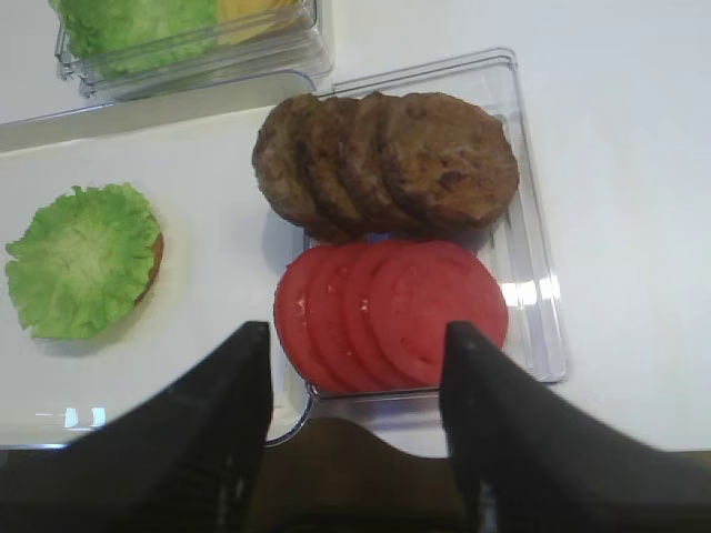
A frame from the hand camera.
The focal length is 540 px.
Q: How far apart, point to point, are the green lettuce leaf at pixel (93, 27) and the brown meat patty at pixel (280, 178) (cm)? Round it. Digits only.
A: 22
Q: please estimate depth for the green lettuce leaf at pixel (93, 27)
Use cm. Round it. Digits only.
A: 40
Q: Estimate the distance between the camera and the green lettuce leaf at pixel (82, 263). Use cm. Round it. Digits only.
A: 38
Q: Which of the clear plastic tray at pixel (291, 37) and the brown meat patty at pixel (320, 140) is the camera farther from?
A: clear plastic tray
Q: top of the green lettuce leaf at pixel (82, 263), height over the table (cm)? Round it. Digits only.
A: 3
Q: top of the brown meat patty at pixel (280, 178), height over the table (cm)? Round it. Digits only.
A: 8
